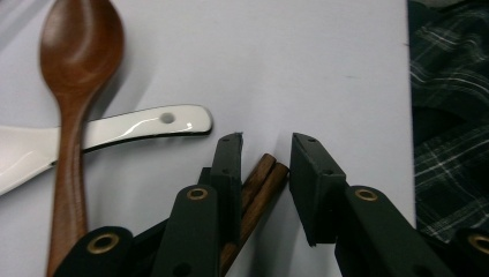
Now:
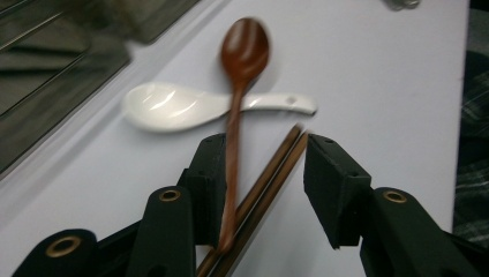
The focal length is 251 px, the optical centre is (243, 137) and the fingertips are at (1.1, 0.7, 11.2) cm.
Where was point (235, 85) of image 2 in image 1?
[65, 110]
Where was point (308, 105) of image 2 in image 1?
[197, 121]
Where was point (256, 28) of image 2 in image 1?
[94, 4]
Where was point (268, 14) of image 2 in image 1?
out of view
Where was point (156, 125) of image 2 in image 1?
out of view
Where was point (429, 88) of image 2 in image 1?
[369, 63]
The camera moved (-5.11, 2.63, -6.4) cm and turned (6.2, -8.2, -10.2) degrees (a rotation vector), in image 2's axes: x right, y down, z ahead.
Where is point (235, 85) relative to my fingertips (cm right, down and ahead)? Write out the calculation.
In image 1: (65, 110)
Lens distortion: small
Corrected for the turn = (65, 110) rotated by (-6.2, 8.2, 10.2) degrees = (120, 113)
Disparity in x = 120 - 235 = -115 px
Pixels from centre = 120 - 243 = -123 px
Depth = (focal length * move right - pixels from centre * move ahead) / disparity = (251 * (-5.11) - (-123) * (-6.4)) / (-115) = (-1282.61 - 787.2) / (-115) = -2069.81 / (-115) = 18.0 cm
Right of the camera = (x - centre x) * depth / focal length = (235 - 243) * 18.0 / 251 = -0.6 cm
Down from the camera = (y - centre y) * depth / focal length = (85 - 137) * 18.0 / 251 = -3.7 cm
From the fingertips = (right, down, depth) - fingertips = (-0.6, -3.7, 18.0) - (1.1, 0.7, 11.2) = (-1.7, -4.4, 6.8) cm
Is that point where the fingertips would close? no
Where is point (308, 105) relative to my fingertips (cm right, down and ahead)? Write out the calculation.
In image 1: (197, 121)
Lens distortion: small
Corrected for the turn = (197, 121) rotated by (-6.2, 8.2, 10.2) degrees = (234, 144)
Disparity in x = 234 - 308 = -74 px
Pixels from centre = 234 - 243 = -9 px
Depth = (focal length * move right - pixels from centre * move ahead) / disparity = (251 * (-5.11) - (-9) * (-6.4)) / (-74) = (-1282.61 - 57.6) / (-74) = -1340.21 / (-74) = 18.1 cm
Right of the camera = (x - centre x) * depth / focal length = (308 - 243) * 18.1 / 251 = 4.7 cm
Down from the camera = (y - centre y) * depth / focal length = (105 - 137) * 18.1 / 251 = -2.3 cm
From the fingertips = (right, down, depth) - fingertips = (4.7, -2.3, 18.1) - (1.1, 0.7, 11.2) = (3.6, -3.0, 6.9) cm
Is that point where the fingertips would close? no
